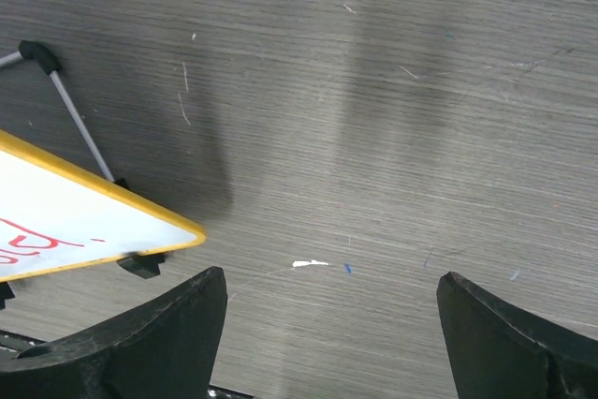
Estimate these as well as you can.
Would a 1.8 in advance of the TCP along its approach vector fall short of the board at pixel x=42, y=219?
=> yes
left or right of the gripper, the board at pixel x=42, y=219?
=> left
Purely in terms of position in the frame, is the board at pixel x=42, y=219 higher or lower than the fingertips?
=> higher
